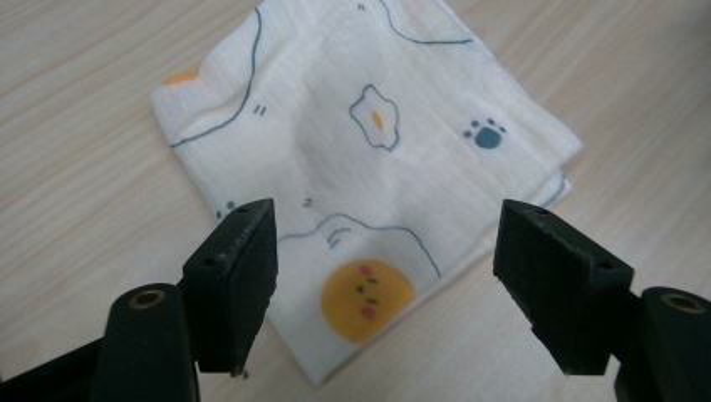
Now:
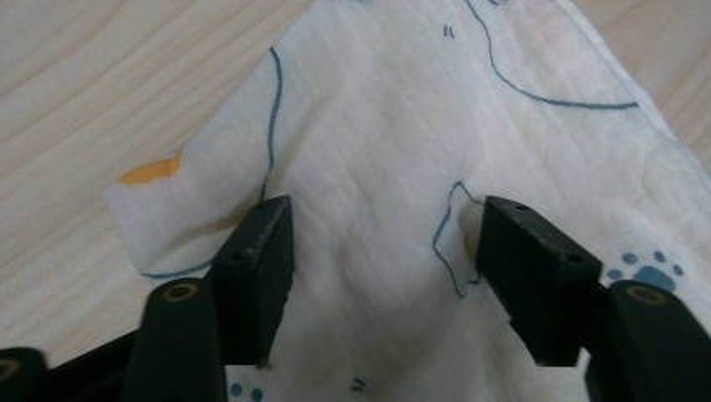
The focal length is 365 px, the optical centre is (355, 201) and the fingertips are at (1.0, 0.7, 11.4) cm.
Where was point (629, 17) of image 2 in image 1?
[478, 7]
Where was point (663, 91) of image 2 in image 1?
[500, 48]
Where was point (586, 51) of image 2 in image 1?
[441, 13]
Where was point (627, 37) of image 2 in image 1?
[478, 18]
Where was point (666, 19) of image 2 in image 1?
[500, 8]
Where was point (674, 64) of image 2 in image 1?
[506, 33]
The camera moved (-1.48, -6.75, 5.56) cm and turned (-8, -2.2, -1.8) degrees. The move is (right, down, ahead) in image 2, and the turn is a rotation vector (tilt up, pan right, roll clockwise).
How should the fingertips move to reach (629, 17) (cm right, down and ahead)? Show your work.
Match in image 1: (478, 7)
Lens distortion: small
Without the rotation = (478, 7) rotated by (8, 2.2, 1.8) degrees = (514, -63)
Disparity in x = 514 − 629 = -115 px
Pixels from centre = 514 − 355 = 159 px
Depth = (focal length × move right − pixels from centre × move ahead) ÷ disparity = (365 × (-1.48) − 159 × 5.56) ÷ (-115) = (-540.2 − 884.04) ÷ (-115) = -1424.24 ÷ (-115) = 12.4 cm
Right of the camera = (x − centre x) × depth ÷ focal length = (629 − 355) × 12.4 ÷ 365 = 9.3 cm
Down from the camera = (y − centre y) × depth ÷ focal length = (17 − 201) × 12.4 ÷ 365 = -6.3 cm
From the fingertips = (right, down, depth) − fingertips = (9.3, -6.3, 12.4) − (1.0, 0.7, 11.4) = (8.3, -7.0, 1.0) cm
Between the fingers? no
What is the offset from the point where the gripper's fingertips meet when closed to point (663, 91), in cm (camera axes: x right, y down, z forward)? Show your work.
Match in image 1: (500, 48)
Lens distortion: small
Without the rotation = (500, 48) rotated by (8, 2.2, 1.8) degrees = (534, -14)
Disparity in x = 534 − 663 = -129 px
Pixels from centre = 534 − 355 = 179 px
Depth = (focal length × move right − pixels from centre × move ahead) ÷ disparity = (365 × (-1.48) − 179 × 5.56) ÷ (-129) = (-540.2 − 995.24) ÷ (-129) = -1535.44 ÷ (-129) = 11.9 cm
Right of the camera = (x − centre x) × depth ÷ focal length = (663 − 355) × 11.9 ÷ 365 = 10.0 cm
Down from the camera = (y − centre y) × depth ÷ focal length = (91 − 201) × 11.9 ÷ 365 = -3.6 cm
From the fingertips = (right, down, depth) − fingertips = (10.0, -3.6, 11.9) − (1.0, 0.7, 11.4) = (9.0, -4.3, 0.5) cm
Between the fingers? no
